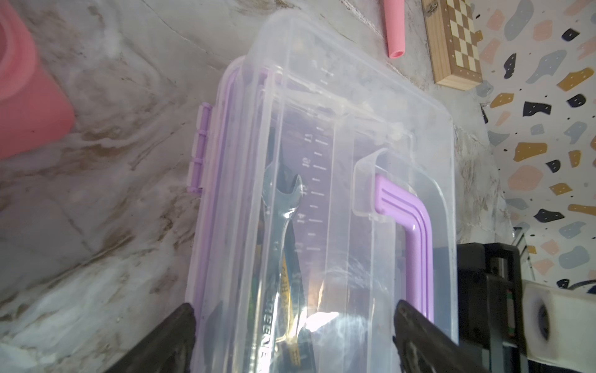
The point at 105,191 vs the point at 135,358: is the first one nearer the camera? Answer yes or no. No
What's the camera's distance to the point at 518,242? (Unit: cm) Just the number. 50.6
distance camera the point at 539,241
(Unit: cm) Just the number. 50.2
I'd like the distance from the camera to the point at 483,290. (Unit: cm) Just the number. 16.0
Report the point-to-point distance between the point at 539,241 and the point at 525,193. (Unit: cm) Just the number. 11.4
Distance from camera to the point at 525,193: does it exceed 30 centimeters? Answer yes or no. Yes
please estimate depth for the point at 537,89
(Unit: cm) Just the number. 43.7
